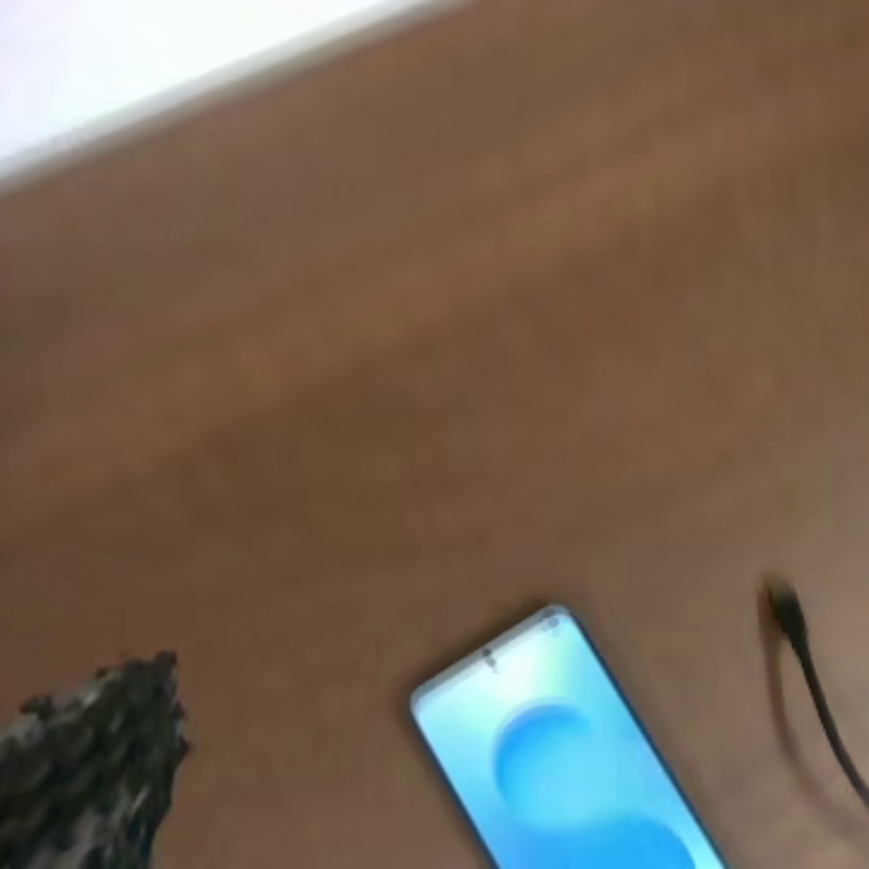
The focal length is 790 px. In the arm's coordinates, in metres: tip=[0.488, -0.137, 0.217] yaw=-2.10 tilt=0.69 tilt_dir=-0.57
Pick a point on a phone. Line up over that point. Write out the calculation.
Phone: pixel (568, 795)
Spot straight below the gripper: (524, 651)
Offset right in the picture ≈ 0.017 m
Offset up in the picture ≈ -0.054 m
Picture right, in the arm's axes = (cos(yaw), sin(yaw)) = (cos(-2.10), sin(-2.10)) = (-0.505, -0.863)
Picture up, in the arm's axes = (-sin(yaw), cos(yaw)) = (0.863, -0.505)
Move = offset right · picture right + offset up · picture up = 0.017 · (-0.505, -0.863) + (-0.054) · (0.863, -0.505) = (-0.055, 0.013) m
Goal = tip + move = (0.488, -0.137) + (-0.055, 0.013) = (0.433, -0.124) m
Distance to move = √((-0.055)² + 0.013²) = 0.057 m
Lined up before the move (within 0.02 m)? 0.057 ≥ 0.02, so no
